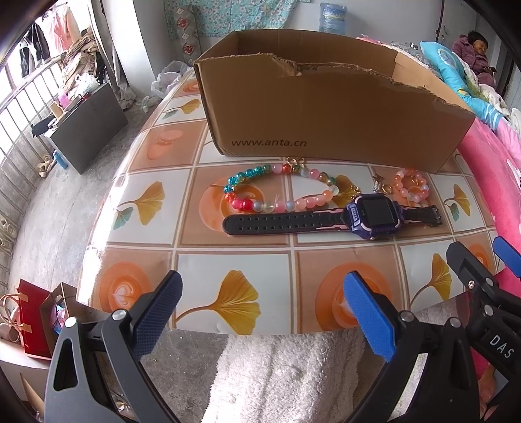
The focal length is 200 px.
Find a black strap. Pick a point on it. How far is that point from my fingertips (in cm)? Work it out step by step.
Where the fingertips would meet: at (260, 271), depth ≈ 13.1 cm
Black strap: at (306, 221), depth ≈ 16.8 cm
Forward = object depth − fingertip depth = 16.8 − 13.1 = 3.7 cm
Right of the fingertips ≈ 3.9 cm
Down from the fingertips ≈ -3.3 cm
Straight-line distance = √(forward² + right² + down²) = √(3.7² + 3.9² + (-3.3)²) = 6.3 cm
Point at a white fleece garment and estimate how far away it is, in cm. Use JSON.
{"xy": [277, 378], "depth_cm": 13.5}
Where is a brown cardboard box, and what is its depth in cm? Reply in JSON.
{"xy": [292, 93], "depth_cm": 14.0}
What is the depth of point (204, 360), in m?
0.489
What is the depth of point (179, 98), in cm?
30.3
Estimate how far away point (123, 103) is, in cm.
124.8
